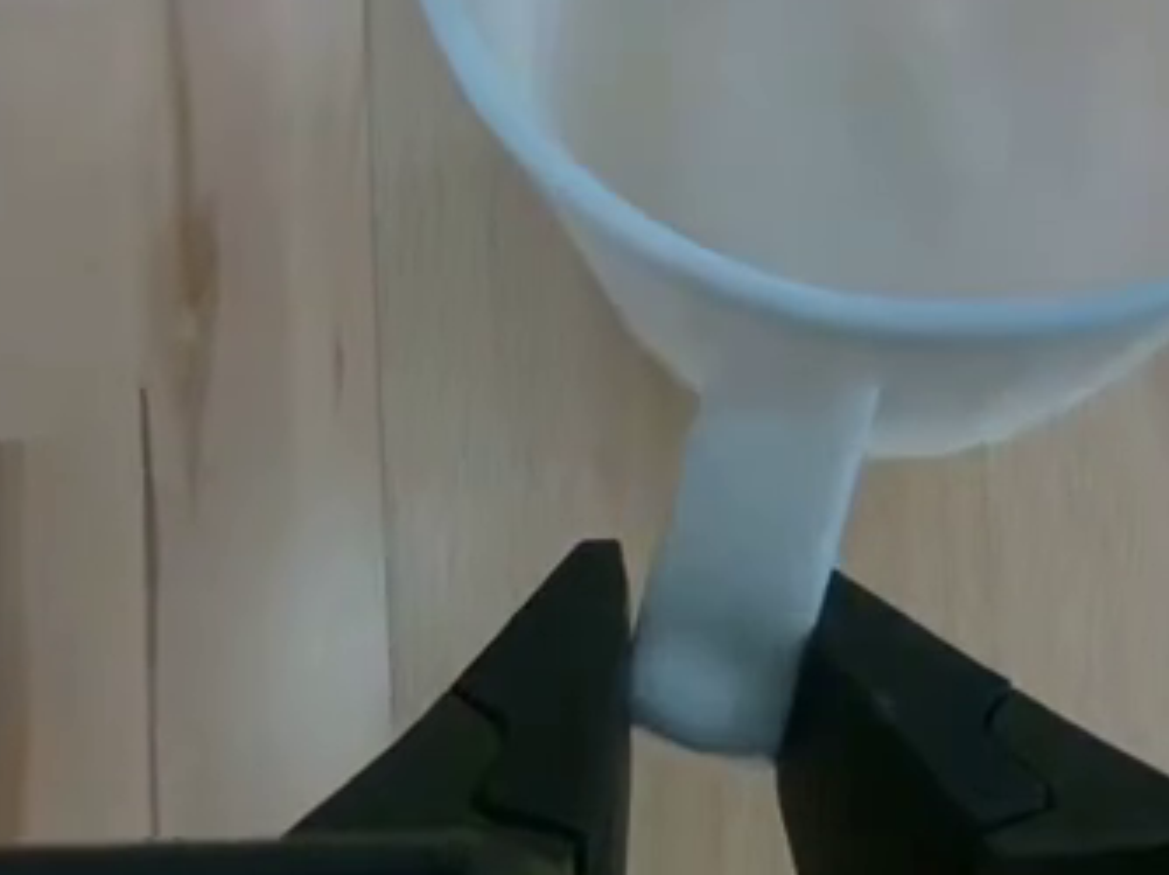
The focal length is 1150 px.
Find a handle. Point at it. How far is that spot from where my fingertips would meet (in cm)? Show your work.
Where the fingertips would meet: pixel (722, 597), depth ≈ 10.9 cm
Handle: pixel (775, 442), depth ≈ 8.9 cm
Ahead = object depth − fingertip depth = 8.9 − 10.9 = -2.0 cm
Right of the fingertips ≈ 0.2 cm
Down from the fingertips ≈ -1.5 cm
Total distance = √(ahead² + right² + down²) = √((-2.0)² + 0.2² + (-1.5)²) = 2.5 cm
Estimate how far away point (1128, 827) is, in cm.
6.1
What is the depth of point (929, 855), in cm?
6.8
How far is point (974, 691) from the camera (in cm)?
7.6
